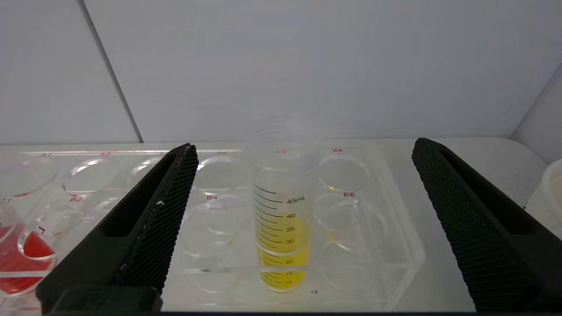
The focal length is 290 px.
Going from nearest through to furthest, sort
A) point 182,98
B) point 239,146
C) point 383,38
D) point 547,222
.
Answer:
1. point 547,222
2. point 383,38
3. point 182,98
4. point 239,146

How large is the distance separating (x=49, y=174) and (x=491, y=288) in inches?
9.77

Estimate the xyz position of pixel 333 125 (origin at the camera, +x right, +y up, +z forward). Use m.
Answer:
(0.051, 0.037, 0.295)

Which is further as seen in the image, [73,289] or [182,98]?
[182,98]

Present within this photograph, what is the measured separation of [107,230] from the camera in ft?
0.261

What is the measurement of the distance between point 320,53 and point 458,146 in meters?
0.178

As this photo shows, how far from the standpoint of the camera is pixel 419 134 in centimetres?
30.6

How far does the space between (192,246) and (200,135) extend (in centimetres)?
13.5

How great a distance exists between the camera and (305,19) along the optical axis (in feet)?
0.735

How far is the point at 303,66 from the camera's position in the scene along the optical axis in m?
0.251

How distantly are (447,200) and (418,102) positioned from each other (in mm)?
207

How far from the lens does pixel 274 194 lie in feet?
0.356

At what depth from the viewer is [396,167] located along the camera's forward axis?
274 millimetres

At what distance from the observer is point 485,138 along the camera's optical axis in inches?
12.05

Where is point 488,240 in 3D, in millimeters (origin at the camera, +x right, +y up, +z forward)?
(57, -22, 78)

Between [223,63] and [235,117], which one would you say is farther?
[235,117]

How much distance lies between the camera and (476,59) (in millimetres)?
251

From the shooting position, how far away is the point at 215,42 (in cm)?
23.4

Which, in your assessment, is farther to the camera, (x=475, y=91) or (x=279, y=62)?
(x=475, y=91)

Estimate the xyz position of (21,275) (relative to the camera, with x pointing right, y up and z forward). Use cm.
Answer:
(-13.7, -6.0, 14.9)

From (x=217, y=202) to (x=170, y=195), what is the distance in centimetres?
12.5

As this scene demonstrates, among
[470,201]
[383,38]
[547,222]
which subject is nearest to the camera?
[470,201]

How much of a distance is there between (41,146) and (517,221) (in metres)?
0.390
